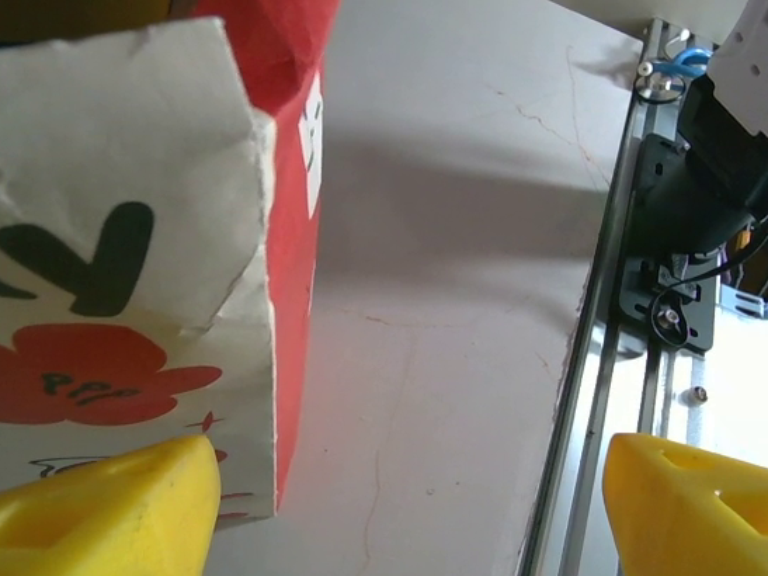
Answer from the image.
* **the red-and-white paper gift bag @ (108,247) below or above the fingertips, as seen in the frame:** Above.
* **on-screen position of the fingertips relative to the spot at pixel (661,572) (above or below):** Above.
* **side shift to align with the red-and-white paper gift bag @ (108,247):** Left by 35 mm.
